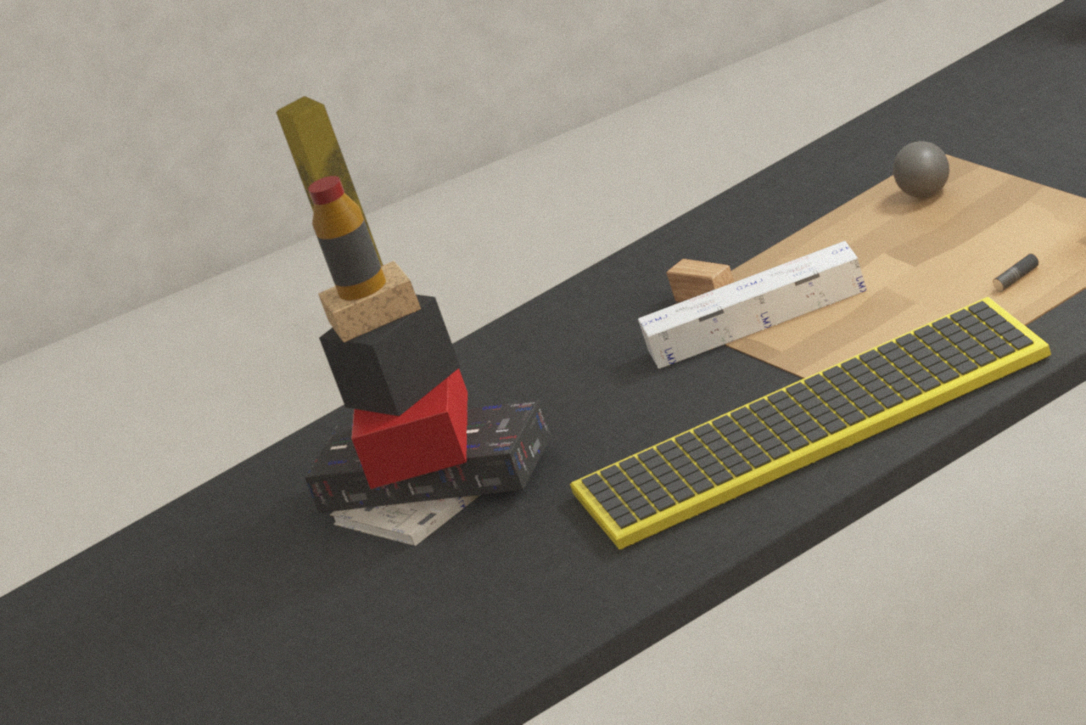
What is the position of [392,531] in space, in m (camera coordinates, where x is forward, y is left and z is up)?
(3.332, 0.139, -0.156)

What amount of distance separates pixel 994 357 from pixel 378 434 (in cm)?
56.5

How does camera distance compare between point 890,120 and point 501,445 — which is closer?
point 501,445

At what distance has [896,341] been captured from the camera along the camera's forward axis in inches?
131.52

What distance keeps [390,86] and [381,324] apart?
10.020 ft

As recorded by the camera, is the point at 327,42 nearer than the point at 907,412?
No

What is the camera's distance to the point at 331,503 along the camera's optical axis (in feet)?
11.139

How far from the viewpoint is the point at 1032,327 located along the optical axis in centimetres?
332.2

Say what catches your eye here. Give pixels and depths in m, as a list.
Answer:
- ball (920,169): 3.586 m

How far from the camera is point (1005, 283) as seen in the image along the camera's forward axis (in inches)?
133.49

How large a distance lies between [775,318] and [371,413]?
419 mm

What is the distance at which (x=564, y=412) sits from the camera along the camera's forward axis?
3.459 meters

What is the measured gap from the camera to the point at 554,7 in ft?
20.835

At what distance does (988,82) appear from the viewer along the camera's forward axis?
3821 mm

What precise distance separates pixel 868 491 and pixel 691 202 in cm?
288.3

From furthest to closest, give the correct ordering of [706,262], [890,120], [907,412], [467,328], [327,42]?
[327,42] > [467,328] > [890,120] > [706,262] > [907,412]

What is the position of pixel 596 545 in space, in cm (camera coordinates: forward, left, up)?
(321.6, -4.8, -16.3)

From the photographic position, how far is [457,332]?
19.237ft
